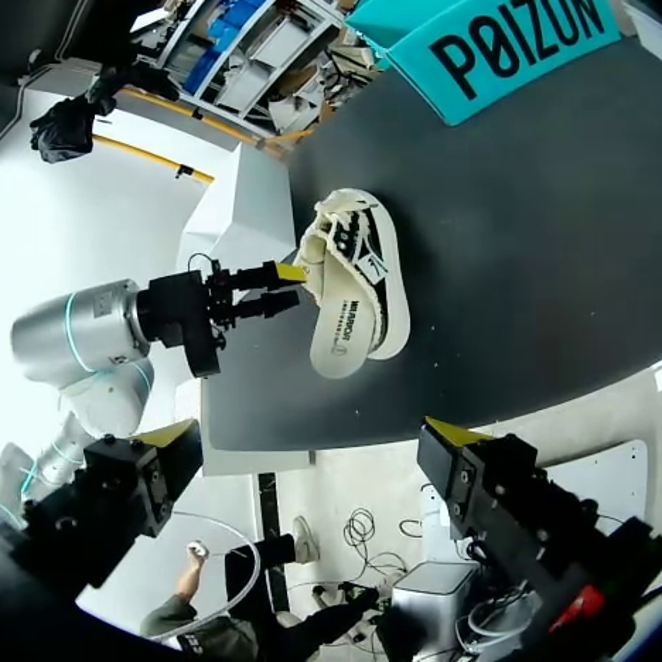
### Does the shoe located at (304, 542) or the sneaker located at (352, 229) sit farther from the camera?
The shoe

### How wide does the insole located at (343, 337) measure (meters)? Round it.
Roughly 0.06 meters

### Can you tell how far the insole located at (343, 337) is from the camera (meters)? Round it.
Roughly 0.32 meters

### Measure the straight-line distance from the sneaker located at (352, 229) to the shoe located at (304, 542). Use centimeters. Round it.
Roughly 155 centimeters

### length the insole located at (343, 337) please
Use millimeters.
Roughly 111 millimeters

